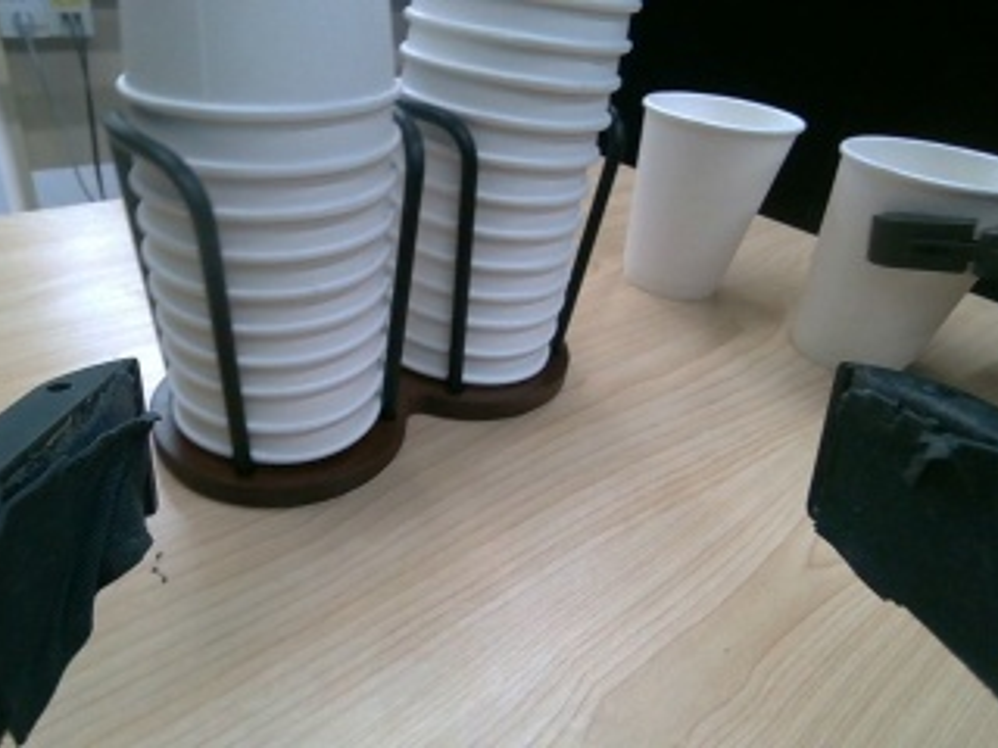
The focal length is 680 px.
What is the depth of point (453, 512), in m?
0.257
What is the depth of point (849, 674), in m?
0.211
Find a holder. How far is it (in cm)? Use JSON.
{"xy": [238, 481], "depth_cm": 24.6}
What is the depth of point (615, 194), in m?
0.587
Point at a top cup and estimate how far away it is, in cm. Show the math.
Position in the image: (272, 54)
Opposite edges: (126, 57), (394, 57)
Apparent span = 394 - 126 = 268 px
Actual span ≈ 7.6 cm
Distance from the camera = focal length * actual span / apparent span = 680 * 7.6 / 268 = 19.3 cm
